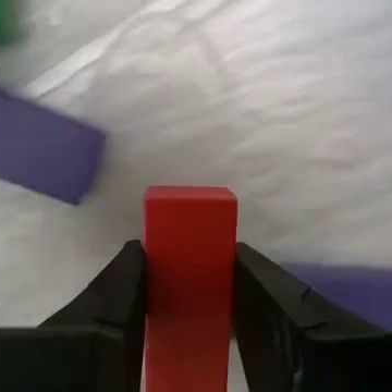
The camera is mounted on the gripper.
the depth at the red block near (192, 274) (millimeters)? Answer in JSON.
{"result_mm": 91}

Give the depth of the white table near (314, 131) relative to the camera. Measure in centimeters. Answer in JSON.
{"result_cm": 12.8}

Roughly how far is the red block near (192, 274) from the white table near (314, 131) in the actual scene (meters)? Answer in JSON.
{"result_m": 0.070}

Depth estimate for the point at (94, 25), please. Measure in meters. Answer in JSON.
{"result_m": 0.107}

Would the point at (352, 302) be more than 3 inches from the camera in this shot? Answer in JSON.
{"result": true}

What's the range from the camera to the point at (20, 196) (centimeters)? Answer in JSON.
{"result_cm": 11.3}

